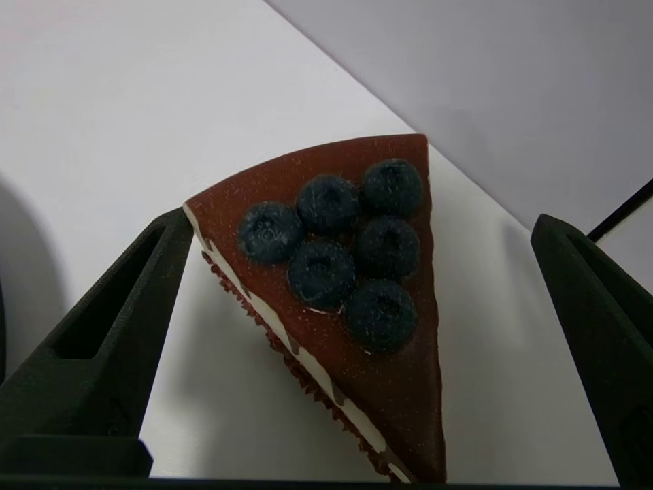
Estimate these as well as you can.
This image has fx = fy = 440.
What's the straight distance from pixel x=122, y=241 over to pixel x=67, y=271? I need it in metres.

0.020 meters

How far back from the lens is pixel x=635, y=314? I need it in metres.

0.091 meters

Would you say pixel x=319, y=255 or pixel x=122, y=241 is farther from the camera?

pixel x=122, y=241

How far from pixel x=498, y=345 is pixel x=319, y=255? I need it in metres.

0.092 meters

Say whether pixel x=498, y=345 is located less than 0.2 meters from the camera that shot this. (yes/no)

yes

